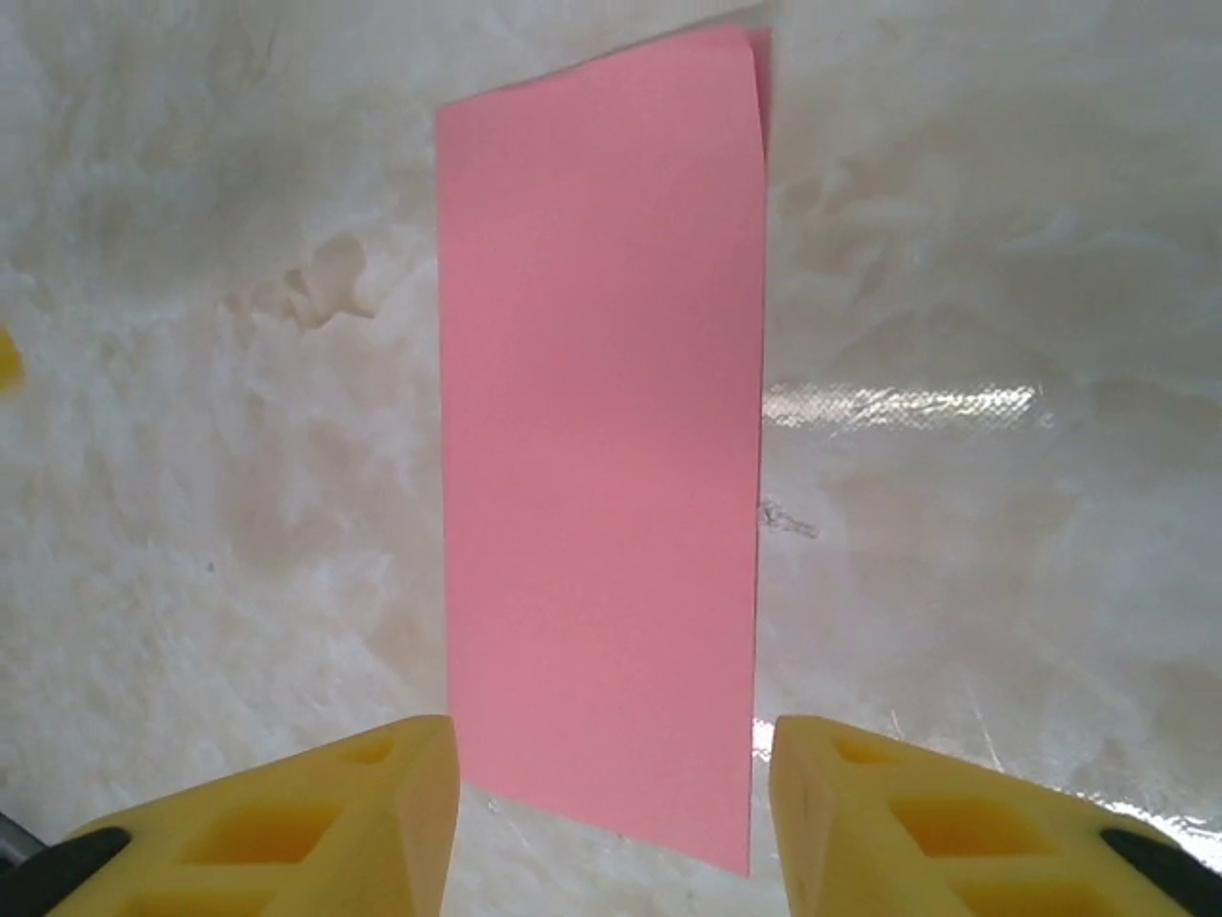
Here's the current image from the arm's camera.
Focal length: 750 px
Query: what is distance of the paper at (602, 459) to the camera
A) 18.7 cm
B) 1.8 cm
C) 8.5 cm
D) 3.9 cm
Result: A
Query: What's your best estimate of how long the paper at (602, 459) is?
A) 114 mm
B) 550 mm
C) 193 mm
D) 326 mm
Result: C
